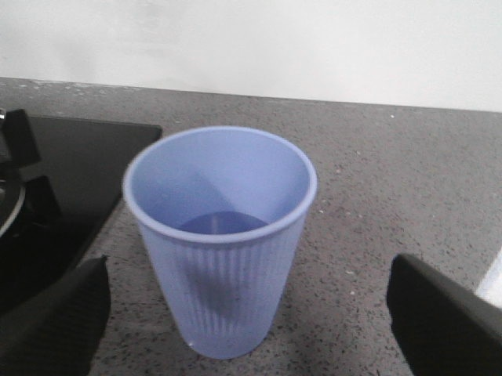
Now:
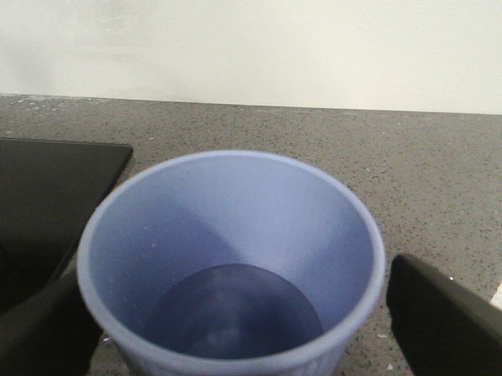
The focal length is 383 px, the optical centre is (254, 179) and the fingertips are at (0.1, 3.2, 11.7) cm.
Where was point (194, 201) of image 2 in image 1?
[203, 163]
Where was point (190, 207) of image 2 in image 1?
[199, 167]
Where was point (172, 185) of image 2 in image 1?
[188, 149]
